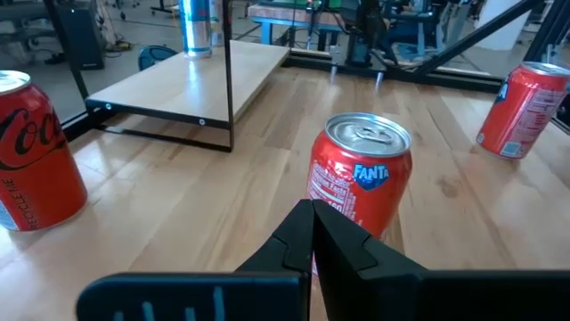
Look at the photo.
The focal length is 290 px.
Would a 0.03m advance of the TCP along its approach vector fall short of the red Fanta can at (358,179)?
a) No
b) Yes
b) Yes
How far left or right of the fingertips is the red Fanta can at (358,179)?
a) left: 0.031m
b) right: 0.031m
b) right: 0.031m
